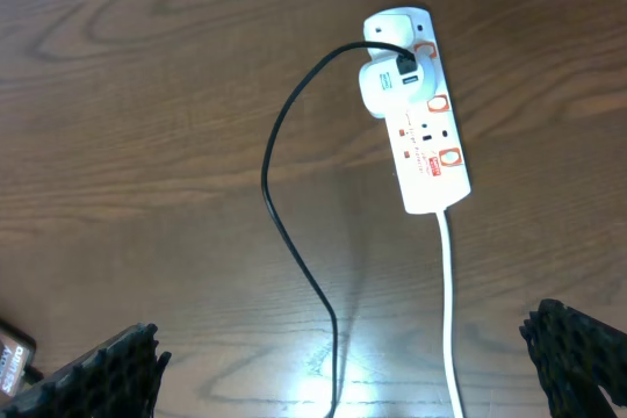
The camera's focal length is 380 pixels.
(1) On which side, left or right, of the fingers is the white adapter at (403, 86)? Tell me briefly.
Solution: Right, that's it.
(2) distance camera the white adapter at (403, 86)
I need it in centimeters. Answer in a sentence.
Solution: It's 34.1 cm away.
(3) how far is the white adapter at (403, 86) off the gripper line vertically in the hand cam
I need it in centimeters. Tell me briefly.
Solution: Just 2.9 cm up.
